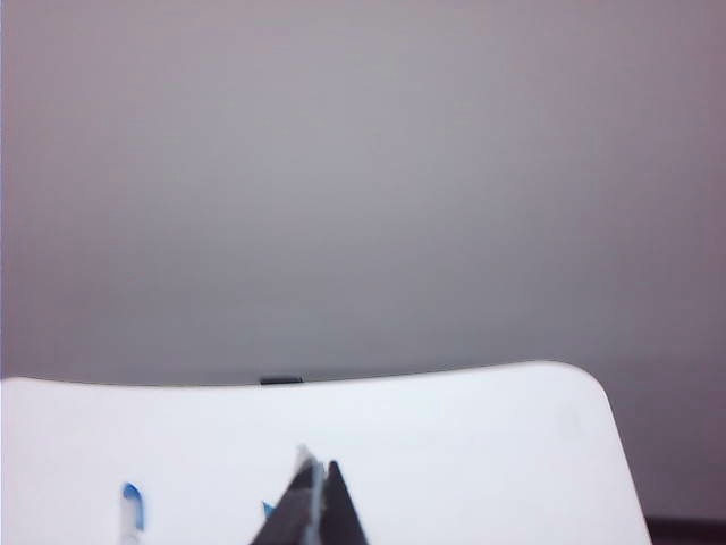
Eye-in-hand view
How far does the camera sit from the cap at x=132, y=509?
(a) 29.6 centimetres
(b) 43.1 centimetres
b
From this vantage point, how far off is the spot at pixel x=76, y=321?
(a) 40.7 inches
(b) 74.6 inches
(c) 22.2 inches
a
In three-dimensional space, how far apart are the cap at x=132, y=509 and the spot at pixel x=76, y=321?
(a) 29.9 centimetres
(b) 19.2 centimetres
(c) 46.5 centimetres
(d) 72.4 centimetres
d
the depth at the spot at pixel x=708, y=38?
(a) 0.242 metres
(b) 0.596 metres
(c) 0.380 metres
b
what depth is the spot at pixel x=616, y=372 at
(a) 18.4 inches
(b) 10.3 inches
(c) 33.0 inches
c
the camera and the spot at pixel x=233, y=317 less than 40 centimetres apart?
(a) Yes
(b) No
b
